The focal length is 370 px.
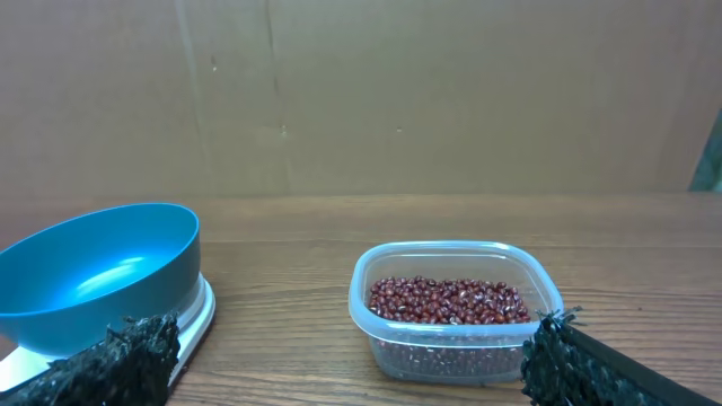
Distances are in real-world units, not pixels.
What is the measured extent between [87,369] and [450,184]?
23.69 inches

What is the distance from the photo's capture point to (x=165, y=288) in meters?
0.29

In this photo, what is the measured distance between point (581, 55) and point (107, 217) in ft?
2.11

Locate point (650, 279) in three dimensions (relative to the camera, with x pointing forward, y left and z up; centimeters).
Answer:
(39.2, -31.6, -8.4)

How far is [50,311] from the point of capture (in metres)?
0.24

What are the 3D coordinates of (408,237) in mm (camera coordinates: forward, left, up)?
(501, -70, -49)

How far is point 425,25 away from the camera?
529mm

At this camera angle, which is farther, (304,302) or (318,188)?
(318,188)

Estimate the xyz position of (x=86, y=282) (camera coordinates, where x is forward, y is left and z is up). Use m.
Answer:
(0.360, 0.270, -0.081)

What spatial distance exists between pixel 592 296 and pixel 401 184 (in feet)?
1.10

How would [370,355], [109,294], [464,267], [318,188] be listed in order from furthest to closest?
[318,188] > [464,267] > [370,355] > [109,294]

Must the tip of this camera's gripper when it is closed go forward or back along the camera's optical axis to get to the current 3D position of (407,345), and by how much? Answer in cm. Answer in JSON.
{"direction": "forward", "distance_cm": 15.7}

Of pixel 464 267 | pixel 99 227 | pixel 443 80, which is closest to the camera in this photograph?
pixel 464 267

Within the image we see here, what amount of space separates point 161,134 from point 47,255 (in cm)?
33.9

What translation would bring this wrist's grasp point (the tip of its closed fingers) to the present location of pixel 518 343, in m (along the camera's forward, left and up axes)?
(0.147, -0.107, -0.060)

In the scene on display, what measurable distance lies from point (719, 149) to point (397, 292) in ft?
1.98

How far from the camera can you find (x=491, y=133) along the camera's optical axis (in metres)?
0.58

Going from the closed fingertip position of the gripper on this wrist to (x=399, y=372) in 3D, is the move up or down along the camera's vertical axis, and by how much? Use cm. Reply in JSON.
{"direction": "down", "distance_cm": 10.0}

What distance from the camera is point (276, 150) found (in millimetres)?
627

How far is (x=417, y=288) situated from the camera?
1.066ft

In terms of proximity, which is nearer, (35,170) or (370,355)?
(370,355)

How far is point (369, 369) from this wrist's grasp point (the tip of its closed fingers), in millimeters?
238

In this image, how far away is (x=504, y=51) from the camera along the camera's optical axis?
533mm

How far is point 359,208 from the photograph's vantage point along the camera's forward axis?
1.941ft

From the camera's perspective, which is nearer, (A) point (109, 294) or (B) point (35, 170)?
(A) point (109, 294)

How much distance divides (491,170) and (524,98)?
12.3 centimetres

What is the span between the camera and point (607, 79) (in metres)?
0.54
